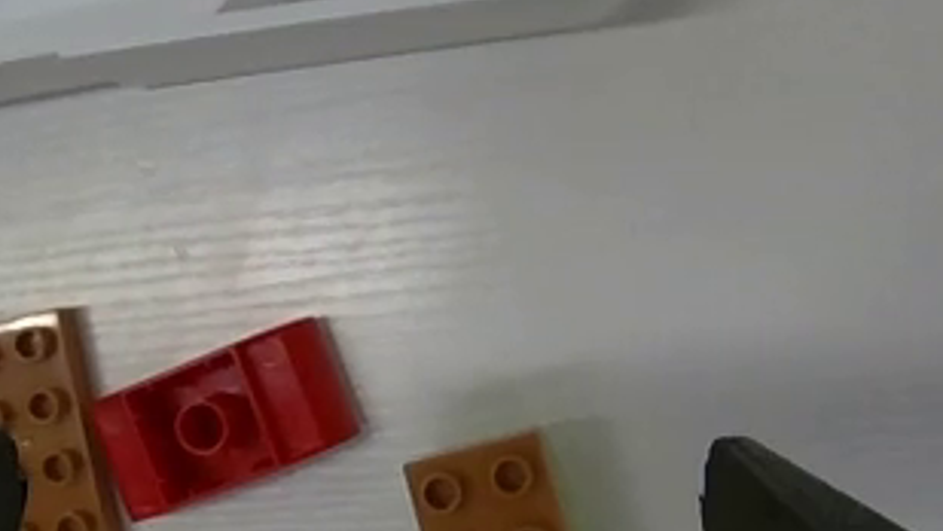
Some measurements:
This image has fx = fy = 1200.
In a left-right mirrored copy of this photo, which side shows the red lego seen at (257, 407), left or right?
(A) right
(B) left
(A) right
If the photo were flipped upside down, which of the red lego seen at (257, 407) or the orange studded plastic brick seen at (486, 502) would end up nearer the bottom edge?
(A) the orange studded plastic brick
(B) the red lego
(B) the red lego
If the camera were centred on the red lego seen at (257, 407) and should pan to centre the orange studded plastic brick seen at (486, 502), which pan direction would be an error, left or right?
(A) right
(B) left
(B) left
